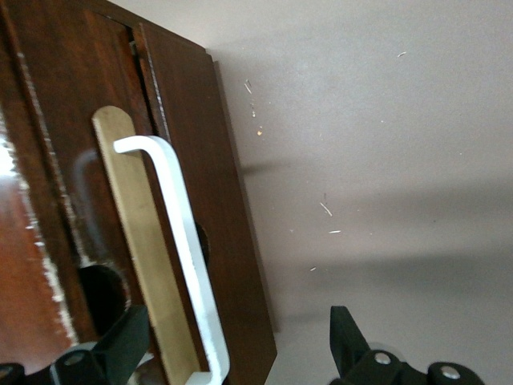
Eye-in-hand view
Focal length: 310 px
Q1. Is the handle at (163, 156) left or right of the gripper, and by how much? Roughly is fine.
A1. left by 4 centimetres

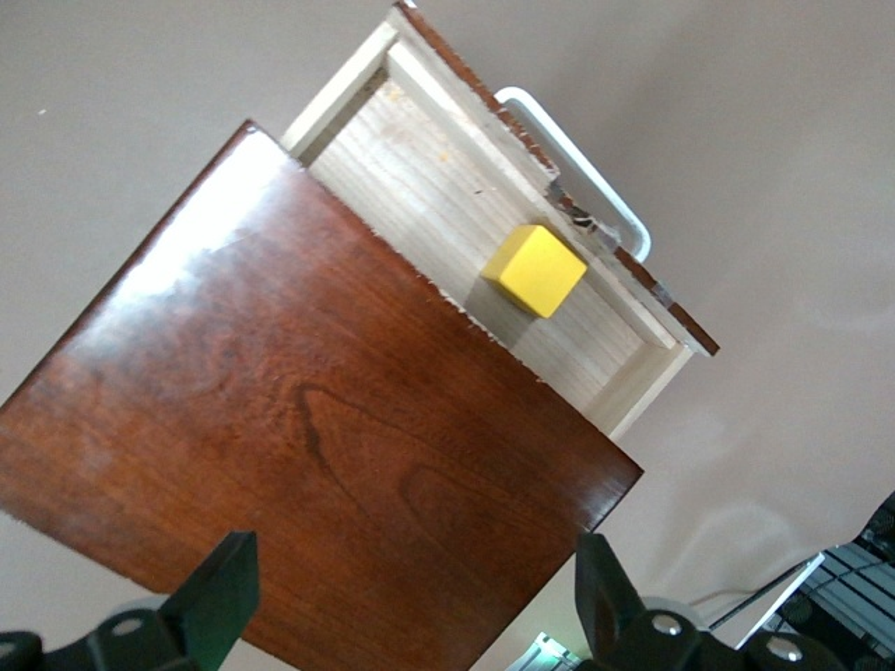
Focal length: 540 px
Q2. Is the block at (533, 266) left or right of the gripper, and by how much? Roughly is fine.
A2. right by 7 centimetres

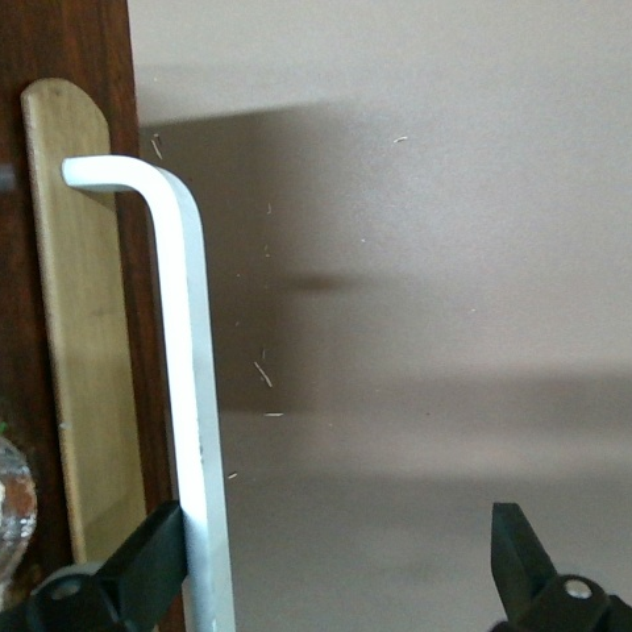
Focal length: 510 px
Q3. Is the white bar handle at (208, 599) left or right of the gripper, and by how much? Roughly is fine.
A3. left by 4 centimetres

